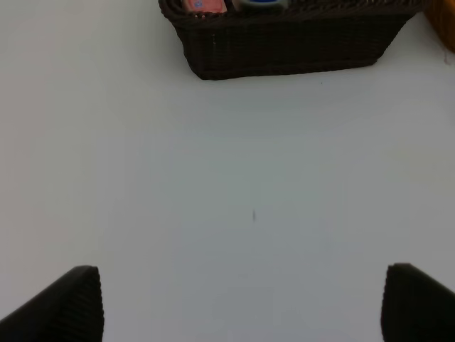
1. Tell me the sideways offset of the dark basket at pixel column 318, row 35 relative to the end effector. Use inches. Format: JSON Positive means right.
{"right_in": 3.7}
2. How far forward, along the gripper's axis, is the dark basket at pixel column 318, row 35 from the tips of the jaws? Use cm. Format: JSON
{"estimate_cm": 39.1}
